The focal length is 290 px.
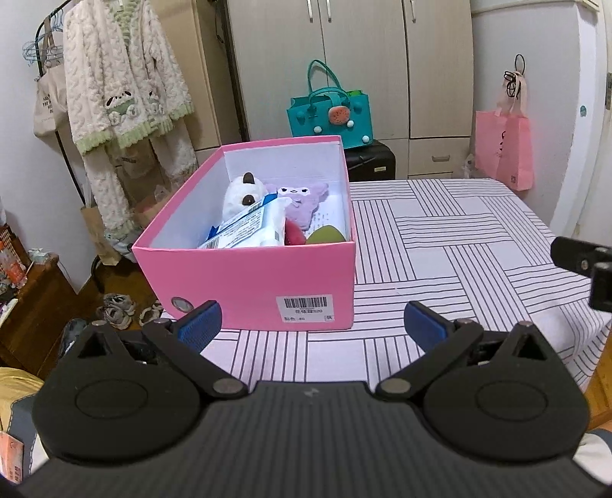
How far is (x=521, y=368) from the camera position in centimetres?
5.3

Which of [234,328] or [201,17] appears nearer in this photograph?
[234,328]

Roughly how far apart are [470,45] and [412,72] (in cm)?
35.5

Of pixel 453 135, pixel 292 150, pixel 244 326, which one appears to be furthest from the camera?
pixel 453 135

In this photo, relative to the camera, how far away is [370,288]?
324 mm

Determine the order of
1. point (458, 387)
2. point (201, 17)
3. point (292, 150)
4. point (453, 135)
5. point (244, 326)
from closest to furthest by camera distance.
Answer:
point (458, 387), point (244, 326), point (292, 150), point (201, 17), point (453, 135)

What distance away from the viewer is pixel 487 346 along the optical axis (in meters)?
0.08

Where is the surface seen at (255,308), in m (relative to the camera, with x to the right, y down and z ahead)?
(-0.051, 0.069, 0.264)

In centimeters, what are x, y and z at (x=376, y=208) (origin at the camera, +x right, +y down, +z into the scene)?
(11.2, -4.6, 46.5)

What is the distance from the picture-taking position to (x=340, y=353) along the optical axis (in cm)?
25.8

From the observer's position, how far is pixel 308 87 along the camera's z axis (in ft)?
3.50

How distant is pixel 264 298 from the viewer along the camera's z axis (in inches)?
9.95

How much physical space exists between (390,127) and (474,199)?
0.84m

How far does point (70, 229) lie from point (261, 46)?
130.4 centimetres

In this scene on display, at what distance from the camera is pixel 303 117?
3.157 ft

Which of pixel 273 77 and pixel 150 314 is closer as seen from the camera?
pixel 273 77

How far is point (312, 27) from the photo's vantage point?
91.8 cm

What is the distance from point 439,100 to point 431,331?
52.14 inches

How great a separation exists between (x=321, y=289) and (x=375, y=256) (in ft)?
0.49

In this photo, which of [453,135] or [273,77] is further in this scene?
[453,135]

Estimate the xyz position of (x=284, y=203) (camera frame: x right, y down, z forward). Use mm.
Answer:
(-26, -37, 310)

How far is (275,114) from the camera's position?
1123 millimetres

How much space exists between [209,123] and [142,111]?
16.12 inches
